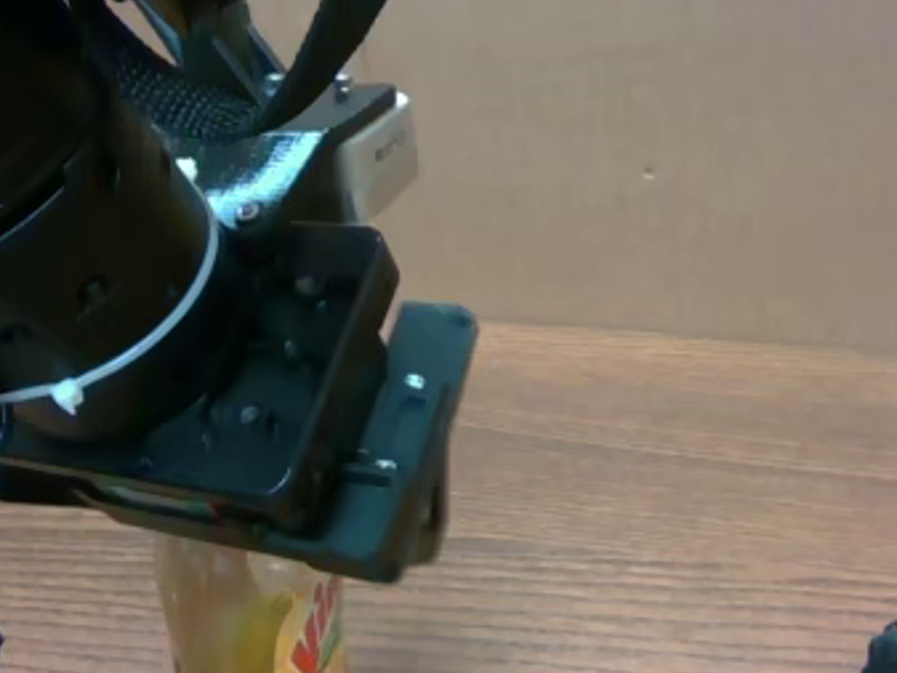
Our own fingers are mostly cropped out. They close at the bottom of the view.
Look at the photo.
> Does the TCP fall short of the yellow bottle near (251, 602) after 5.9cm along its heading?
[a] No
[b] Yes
b
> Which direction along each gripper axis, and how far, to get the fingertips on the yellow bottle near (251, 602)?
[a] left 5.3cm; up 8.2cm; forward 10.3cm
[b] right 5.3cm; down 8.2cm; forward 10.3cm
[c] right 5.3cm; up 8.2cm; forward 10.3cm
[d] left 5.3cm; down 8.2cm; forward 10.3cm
d
